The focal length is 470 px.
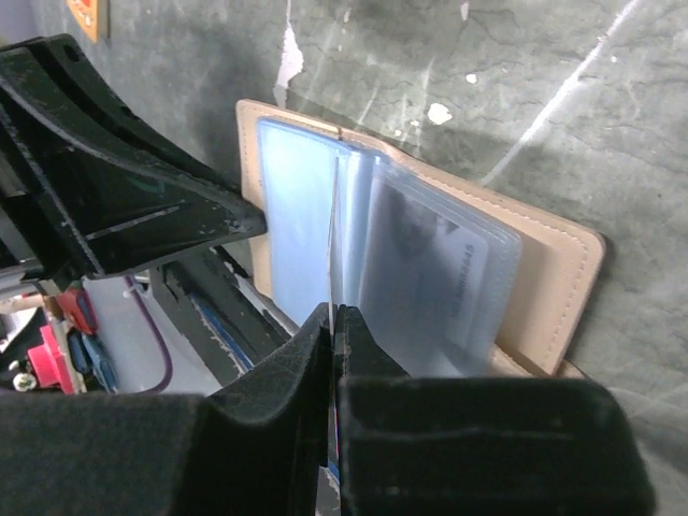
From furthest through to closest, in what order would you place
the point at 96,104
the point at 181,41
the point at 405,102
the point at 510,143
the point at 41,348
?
the point at 41,348 > the point at 181,41 > the point at 96,104 > the point at 405,102 > the point at 510,143

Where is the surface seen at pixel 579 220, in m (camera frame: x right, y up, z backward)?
(0.061, 0.010, -0.118)

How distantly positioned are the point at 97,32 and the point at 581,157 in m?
0.368

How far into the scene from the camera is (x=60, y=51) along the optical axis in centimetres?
20.2

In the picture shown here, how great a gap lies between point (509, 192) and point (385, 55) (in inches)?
2.44

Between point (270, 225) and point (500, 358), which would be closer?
point (500, 358)

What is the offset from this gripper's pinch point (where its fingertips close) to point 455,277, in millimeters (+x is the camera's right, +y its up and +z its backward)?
(36, 12, 5)

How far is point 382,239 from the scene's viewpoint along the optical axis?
16.7cm

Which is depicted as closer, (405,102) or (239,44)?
(405,102)

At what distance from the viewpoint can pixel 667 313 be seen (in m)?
0.107

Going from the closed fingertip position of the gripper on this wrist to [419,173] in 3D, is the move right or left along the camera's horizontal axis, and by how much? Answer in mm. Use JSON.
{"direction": "right", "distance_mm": 26}

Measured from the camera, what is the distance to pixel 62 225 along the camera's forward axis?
20.7 centimetres

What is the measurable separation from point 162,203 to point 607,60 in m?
0.183

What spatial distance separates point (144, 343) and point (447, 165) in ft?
1.621

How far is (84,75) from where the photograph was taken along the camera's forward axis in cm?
20.9

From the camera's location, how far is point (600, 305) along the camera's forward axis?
0.392 ft

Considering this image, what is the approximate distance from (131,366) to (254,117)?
1.805ft

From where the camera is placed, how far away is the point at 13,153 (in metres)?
0.186

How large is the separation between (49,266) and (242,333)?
0.427 feet

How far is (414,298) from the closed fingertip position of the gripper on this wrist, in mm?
29

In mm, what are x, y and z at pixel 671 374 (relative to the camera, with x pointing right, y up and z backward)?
(80, -28, -111)

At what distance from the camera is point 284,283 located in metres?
0.228

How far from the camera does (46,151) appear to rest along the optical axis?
194mm

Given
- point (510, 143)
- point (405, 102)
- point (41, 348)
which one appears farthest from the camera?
point (41, 348)

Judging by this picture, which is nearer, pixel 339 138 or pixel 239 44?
pixel 339 138

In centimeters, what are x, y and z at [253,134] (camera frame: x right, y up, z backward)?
(-4.0, 5.5, -20.9)

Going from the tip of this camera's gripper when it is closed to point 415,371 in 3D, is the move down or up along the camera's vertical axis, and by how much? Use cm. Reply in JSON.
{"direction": "down", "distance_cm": 2.4}
